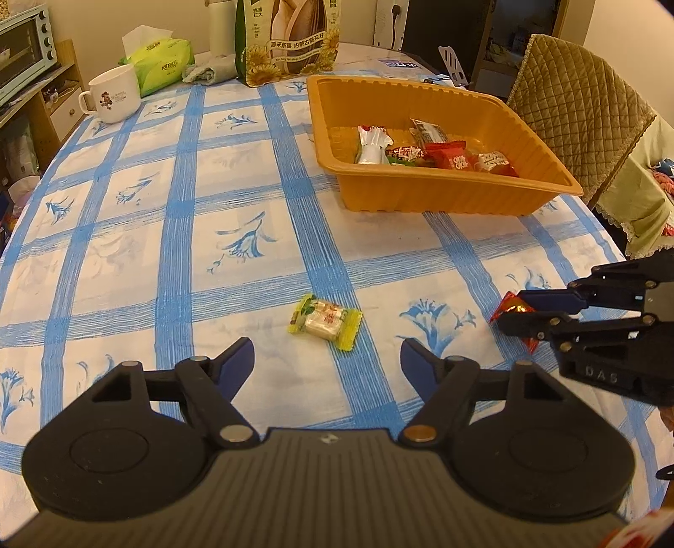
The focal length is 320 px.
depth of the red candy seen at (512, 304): 20.2 cm.
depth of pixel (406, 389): 18.7 cm.
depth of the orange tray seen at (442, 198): 26.5 cm.
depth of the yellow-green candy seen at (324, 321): 20.2 cm.
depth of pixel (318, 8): 39.9 cm.
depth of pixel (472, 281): 24.2 cm.
